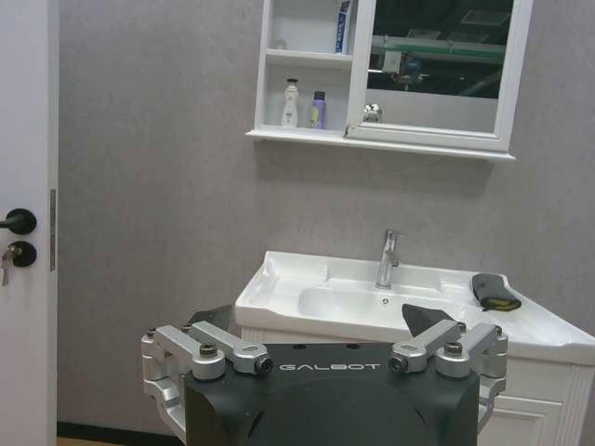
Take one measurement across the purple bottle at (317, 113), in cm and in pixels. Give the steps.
Physical span ~ 11.2 cm
Opposite edges: (317, 128), (319, 91)
Span in the image = sqrt((319 - 317)**2 + (128 - 91)**2) = 37 px
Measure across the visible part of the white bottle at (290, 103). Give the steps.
Physical span ~ 14.2 cm
Opposite edges: (290, 78), (290, 126)
Span in the image = 126 - 78 = 48 px
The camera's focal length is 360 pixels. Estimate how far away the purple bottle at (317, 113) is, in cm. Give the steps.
Distance = focal length * physical span / span in the image = 360 * 11.2 / 37 = 109.0 cm
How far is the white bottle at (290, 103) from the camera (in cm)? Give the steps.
Distance = focal length * physical span / span in the image = 360 * 14.2 / 48 = 106.5 cm
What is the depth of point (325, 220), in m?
1.197
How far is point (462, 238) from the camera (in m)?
1.156
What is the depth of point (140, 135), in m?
1.209
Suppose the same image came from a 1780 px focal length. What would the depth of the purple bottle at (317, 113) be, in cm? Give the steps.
Distance = focal length * physical span / span in the image = 1780 * 11.2 / 37 = 538.8 cm
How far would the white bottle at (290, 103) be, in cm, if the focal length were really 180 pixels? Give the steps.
Distance = focal length * physical span / span in the image = 180 * 14.2 / 48 = 53.2 cm
